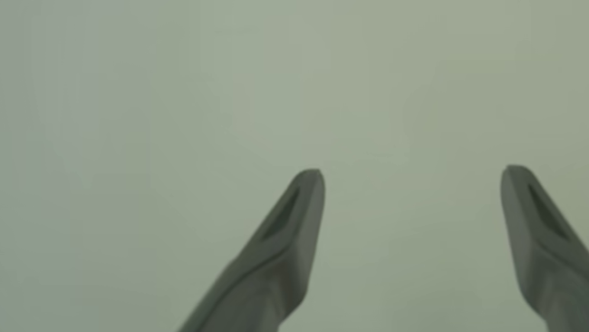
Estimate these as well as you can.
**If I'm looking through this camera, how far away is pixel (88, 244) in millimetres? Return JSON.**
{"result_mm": 599}

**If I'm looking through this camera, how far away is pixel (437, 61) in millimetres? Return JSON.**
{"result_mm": 355}

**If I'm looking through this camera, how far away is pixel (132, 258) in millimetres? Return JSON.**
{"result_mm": 582}

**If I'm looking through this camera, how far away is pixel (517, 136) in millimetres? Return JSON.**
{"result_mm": 353}

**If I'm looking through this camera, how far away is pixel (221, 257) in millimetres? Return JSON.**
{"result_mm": 531}

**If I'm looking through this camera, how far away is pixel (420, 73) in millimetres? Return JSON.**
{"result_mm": 364}

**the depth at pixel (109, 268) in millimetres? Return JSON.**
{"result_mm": 605}

